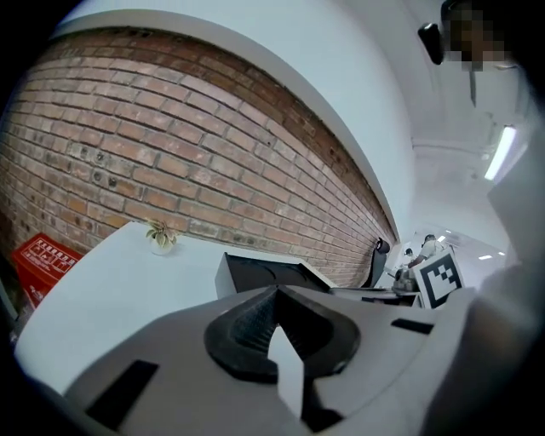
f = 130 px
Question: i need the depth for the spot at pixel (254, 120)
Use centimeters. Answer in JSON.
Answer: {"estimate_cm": 40.7}

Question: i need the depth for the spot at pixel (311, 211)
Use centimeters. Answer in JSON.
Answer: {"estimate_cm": 66.3}

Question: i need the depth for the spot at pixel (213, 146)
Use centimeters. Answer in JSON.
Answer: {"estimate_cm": 37.3}

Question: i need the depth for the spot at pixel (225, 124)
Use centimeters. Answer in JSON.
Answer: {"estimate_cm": 36.8}

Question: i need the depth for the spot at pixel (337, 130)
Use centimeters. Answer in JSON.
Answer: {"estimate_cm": 50.7}

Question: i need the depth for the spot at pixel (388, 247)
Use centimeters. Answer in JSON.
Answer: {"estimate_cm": 131.0}

